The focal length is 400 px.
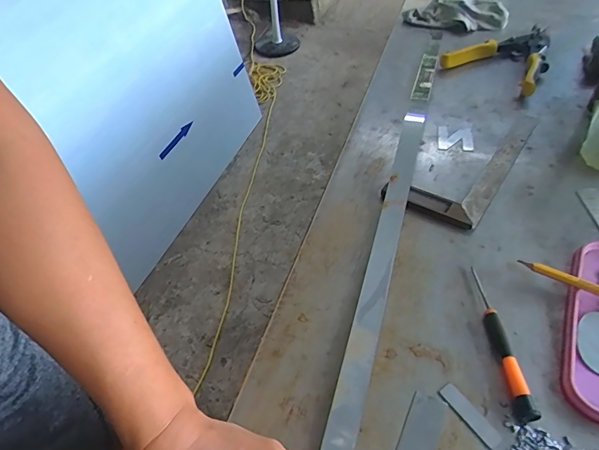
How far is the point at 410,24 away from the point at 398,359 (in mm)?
733

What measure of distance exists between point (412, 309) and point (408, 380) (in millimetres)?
70

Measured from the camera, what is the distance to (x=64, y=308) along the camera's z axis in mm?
270

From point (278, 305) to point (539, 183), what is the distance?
0.352m

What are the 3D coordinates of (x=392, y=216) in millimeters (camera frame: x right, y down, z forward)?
(108, -10, 469)

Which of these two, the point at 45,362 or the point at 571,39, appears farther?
the point at 571,39

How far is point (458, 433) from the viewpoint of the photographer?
0.313 m

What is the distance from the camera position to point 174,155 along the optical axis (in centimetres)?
177.8

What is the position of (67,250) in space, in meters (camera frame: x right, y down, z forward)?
(-0.158, 0.017, 0.275)

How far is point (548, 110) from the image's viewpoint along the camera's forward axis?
0.589 meters

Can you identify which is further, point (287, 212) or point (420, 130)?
point (287, 212)

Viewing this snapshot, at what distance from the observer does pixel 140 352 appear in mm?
287

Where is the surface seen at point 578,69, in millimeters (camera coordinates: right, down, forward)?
(447, -248, 648)

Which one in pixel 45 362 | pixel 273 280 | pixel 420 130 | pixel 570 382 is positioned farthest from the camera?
pixel 273 280

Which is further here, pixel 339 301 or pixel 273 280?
pixel 273 280

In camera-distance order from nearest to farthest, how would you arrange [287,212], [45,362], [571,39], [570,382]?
[570,382], [45,362], [571,39], [287,212]

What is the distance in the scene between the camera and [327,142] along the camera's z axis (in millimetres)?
1839

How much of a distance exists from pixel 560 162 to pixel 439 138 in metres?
0.151

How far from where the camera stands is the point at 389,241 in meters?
0.446

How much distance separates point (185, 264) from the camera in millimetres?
1430

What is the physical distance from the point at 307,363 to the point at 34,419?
36.4cm

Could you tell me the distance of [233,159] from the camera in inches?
70.75

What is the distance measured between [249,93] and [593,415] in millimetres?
1863
